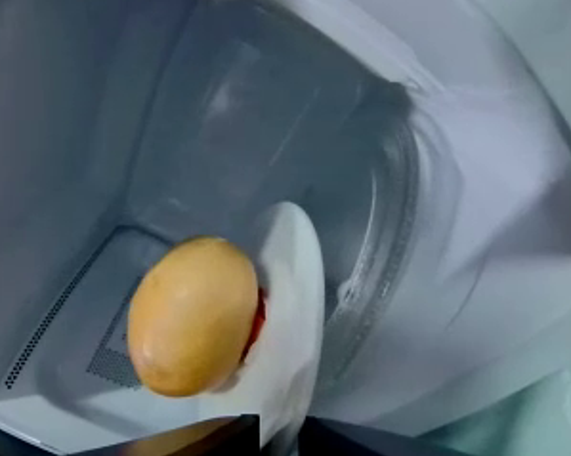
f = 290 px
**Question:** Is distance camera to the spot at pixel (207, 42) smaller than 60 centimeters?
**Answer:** Yes

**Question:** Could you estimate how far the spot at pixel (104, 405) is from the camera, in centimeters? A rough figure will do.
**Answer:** 19 centimeters

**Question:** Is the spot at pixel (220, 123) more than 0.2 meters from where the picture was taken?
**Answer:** Yes

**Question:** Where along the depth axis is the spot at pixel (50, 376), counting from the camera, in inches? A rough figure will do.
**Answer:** 7 inches

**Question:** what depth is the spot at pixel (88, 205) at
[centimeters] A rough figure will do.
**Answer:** 27 centimeters

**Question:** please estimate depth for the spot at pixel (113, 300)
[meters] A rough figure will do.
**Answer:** 0.28 meters

